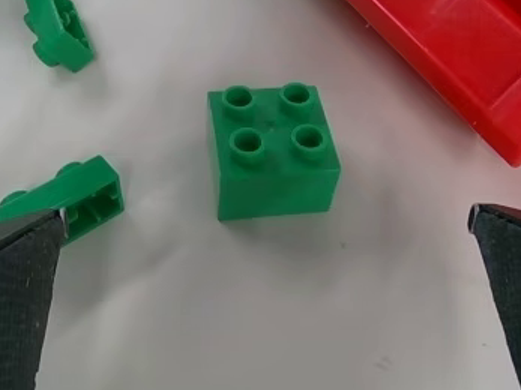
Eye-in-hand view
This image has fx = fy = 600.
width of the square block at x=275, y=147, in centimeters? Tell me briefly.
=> The breadth of the square block at x=275, y=147 is about 3.0 cm.
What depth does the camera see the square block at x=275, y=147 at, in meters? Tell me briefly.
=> In camera coordinates, the square block at x=275, y=147 has a depth of 0.153 m.
